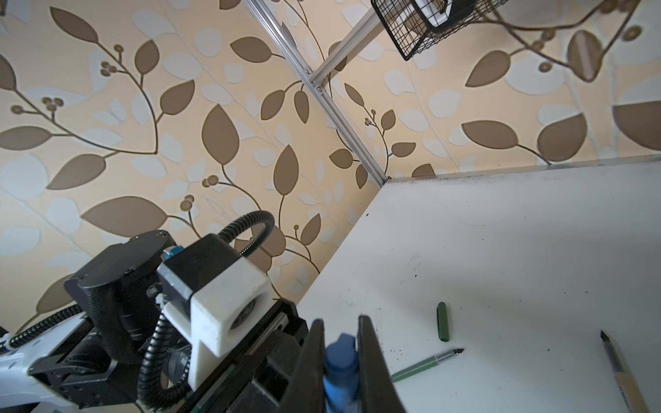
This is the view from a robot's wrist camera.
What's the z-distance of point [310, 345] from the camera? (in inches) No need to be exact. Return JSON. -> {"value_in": 3}
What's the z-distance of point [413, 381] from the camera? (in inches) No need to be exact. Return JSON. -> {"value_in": 14}
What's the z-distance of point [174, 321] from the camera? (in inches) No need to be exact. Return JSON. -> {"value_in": 5}
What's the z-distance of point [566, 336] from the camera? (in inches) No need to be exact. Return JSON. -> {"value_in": 11}
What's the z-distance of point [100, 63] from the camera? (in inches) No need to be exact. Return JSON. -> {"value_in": 21}
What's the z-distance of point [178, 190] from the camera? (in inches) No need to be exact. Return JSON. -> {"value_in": 24}
